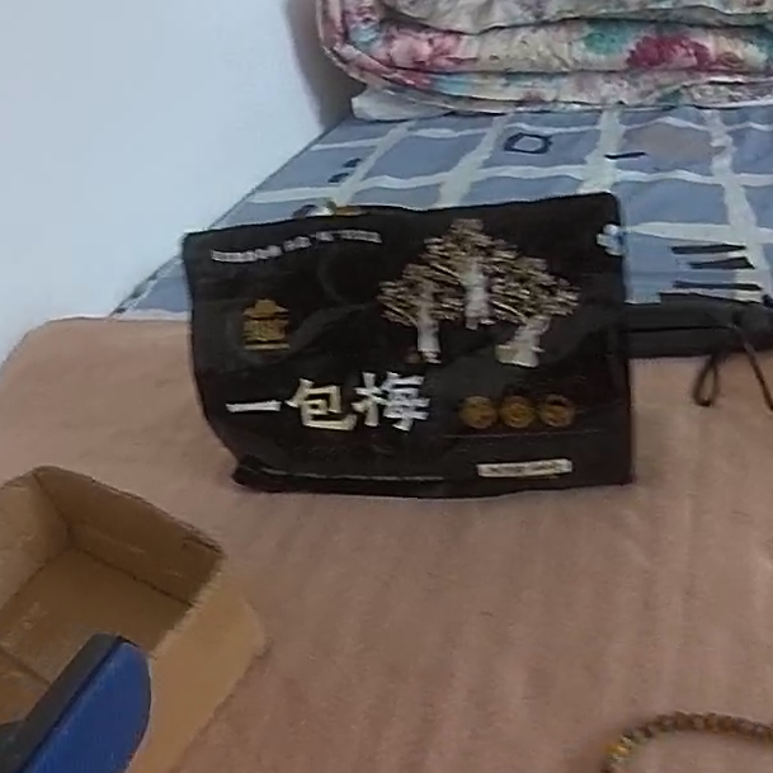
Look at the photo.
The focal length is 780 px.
Give your best guess for how wide the black snack pouch is.
=> 15.3 cm
Say the depth of the black snack pouch.
=> 40.6 cm
